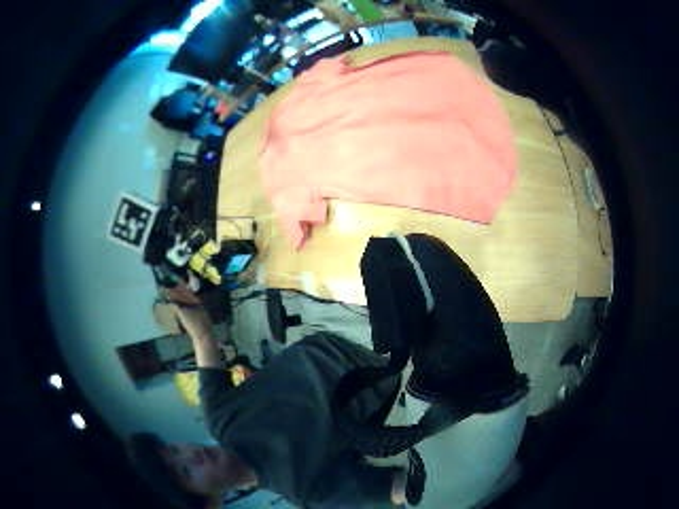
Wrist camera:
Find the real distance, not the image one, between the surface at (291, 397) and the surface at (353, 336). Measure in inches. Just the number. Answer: 9.8
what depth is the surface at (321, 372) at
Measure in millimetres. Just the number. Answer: 366
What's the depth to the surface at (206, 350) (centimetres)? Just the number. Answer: 40.3
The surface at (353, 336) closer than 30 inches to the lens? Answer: Yes
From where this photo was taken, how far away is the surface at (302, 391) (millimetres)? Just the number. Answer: 316
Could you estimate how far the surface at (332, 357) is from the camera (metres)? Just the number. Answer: 0.415
